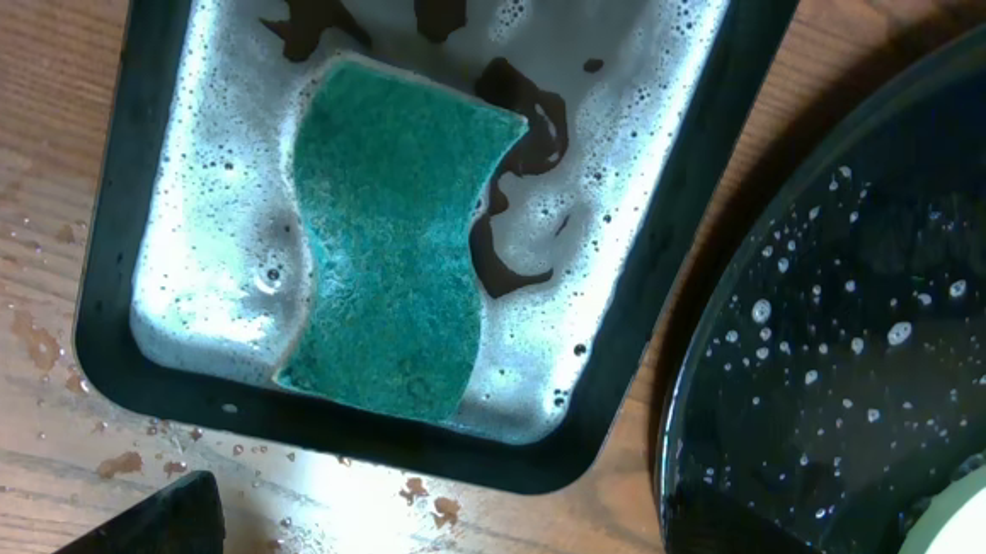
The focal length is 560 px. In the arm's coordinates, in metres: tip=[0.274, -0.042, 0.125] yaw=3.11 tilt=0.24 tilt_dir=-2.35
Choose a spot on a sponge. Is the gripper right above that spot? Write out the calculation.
Sponge: at (390, 239)
Spot straight below the gripper: (395, 322)
Gap right in the image ≈ -0.002 m
Gap up in the image ≈ 0.029 m
Image right, in the arm's axes = (cos(yaw), sin(yaw)) = (cos(3.11), sin(3.11)) = (-1.000, 0.032)
Image up, in the arm's axes = (-sin(yaw), cos(yaw)) = (-0.032, -1.000)
Move = gap right * image right + gap up * image up = -0.002 * (-1.000, 0.032) + 0.029 * (-0.032, -1.000) = (0.001, -0.029) m
Goal = tip + move = (0.274, -0.042) + (0.001, -0.029) = (0.275, -0.071) m
Distance to move = sqrt(0.001^2 + (-0.029)^2) = 0.029 m
Lined up (within 0.02 m)? 0.029 >= 0.02, so no
